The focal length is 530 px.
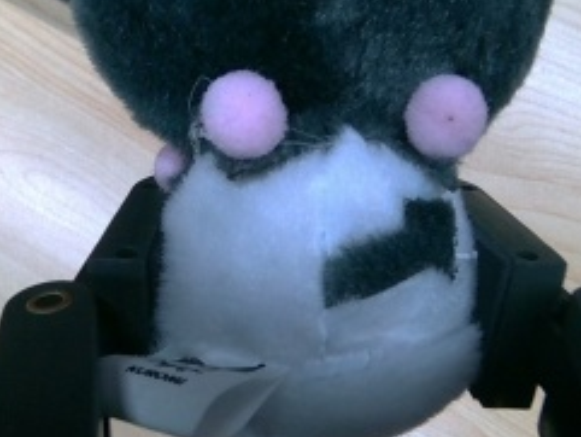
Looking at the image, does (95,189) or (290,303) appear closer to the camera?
(290,303)

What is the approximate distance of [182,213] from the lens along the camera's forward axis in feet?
0.257

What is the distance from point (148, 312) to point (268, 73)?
3.8 centimetres

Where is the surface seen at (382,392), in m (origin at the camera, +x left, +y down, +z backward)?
(-0.012, 0.023, -0.073)

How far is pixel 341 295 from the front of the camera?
0.071m

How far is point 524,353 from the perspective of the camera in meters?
0.081

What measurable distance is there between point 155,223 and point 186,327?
1.8cm

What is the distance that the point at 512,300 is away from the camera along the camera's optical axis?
7.8 centimetres

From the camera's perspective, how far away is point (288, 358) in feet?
0.233

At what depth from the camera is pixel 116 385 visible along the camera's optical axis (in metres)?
0.064

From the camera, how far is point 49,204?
0.279 metres

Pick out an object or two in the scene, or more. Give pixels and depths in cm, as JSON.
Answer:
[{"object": "plush toy", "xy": [314, 146], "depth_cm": 7.0}]

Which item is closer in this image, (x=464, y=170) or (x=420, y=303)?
(x=420, y=303)

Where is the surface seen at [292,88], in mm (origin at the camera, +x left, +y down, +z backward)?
(0, -17, -68)

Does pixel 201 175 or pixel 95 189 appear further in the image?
pixel 95 189

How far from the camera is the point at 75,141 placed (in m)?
0.275
